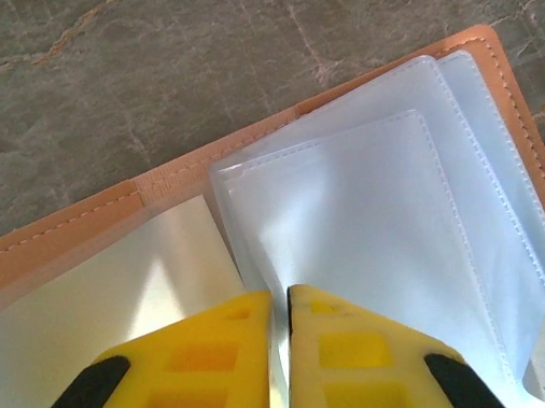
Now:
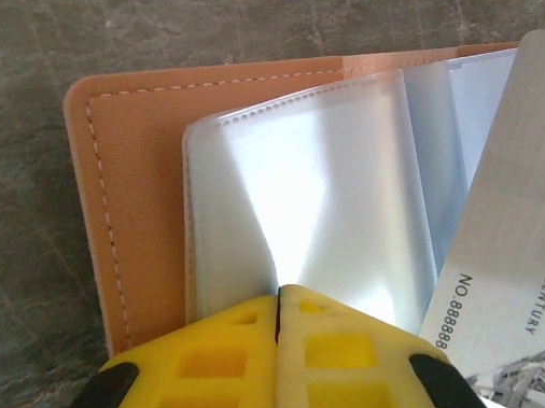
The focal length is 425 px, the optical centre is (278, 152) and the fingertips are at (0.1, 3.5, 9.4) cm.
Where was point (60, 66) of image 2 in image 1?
out of view
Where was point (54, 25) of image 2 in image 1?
out of view
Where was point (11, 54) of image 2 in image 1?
out of view
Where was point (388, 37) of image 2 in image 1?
[221, 115]
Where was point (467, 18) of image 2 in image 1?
[328, 58]
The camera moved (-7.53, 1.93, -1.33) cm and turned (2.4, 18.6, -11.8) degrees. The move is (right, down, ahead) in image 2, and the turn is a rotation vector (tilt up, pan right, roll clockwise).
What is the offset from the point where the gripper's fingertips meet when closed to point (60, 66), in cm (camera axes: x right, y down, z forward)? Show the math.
Match in image 1: out of view, so can't triangulate
Estimated depth: about 7.8 cm
Right of the camera = (x - centre x) * depth / focal length = (60 - 278) * 7.8 / 425 = -4.0 cm
Down from the camera = (y - centre y) * depth / focal length = (66 - 152) * 7.8 / 425 = -1.6 cm
Offset = (right, down, depth) - fingertips = (-4.0, -1.6, 7.8) - (0.1, 3.5, 9.4) = (-4.1, -5.1, -1.6) cm
Between the fingers? no
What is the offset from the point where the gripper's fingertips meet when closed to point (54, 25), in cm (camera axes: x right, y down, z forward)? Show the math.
Match in image 1: out of view, so can't triangulate
Estimated depth: about 7.7 cm
Right of the camera = (x - centre x) * depth / focal length = (54 - 278) * 7.7 / 425 = -4.1 cm
Down from the camera = (y - centre y) * depth / focal length = (25 - 152) * 7.7 / 425 = -2.3 cm
Offset = (right, down, depth) - fingertips = (-4.1, -2.3, 7.7) - (0.1, 3.5, 9.4) = (-4.2, -5.8, -1.7) cm
Between the fingers? no
